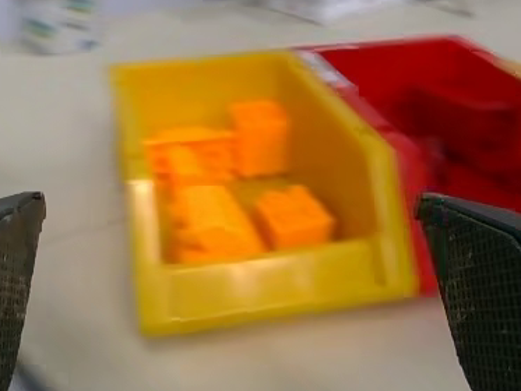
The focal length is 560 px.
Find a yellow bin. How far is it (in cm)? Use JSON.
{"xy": [340, 157], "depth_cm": 27.5}
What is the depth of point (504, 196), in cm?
29.1
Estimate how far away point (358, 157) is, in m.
0.256
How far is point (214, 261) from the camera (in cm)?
23.5
